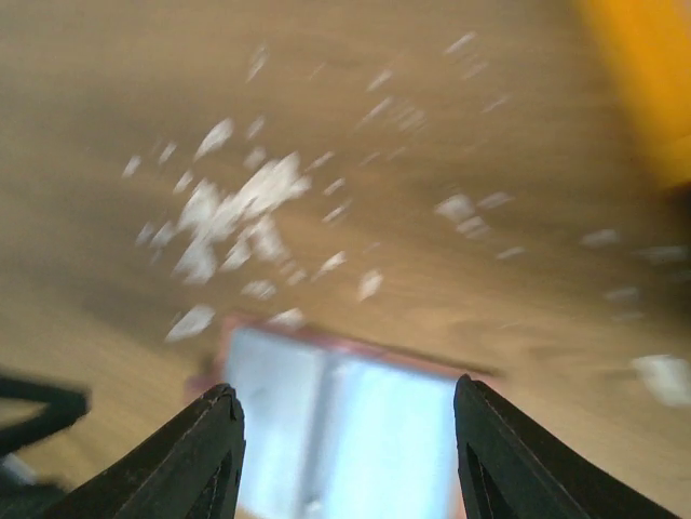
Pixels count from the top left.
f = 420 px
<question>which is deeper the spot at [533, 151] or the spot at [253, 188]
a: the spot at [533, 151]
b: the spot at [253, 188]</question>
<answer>b: the spot at [253, 188]</answer>
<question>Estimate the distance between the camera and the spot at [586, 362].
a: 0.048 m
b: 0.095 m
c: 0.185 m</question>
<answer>c: 0.185 m</answer>
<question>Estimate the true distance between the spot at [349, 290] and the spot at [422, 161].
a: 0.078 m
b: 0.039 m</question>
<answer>a: 0.078 m</answer>
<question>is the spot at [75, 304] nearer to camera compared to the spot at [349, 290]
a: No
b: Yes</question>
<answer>a: No</answer>
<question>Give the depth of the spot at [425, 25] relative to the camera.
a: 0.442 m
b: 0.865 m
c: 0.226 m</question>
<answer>c: 0.226 m</answer>
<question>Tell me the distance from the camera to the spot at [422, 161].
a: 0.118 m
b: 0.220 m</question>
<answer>b: 0.220 m</answer>
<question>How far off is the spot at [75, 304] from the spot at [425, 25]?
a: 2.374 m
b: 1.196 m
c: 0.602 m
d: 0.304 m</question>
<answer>d: 0.304 m</answer>
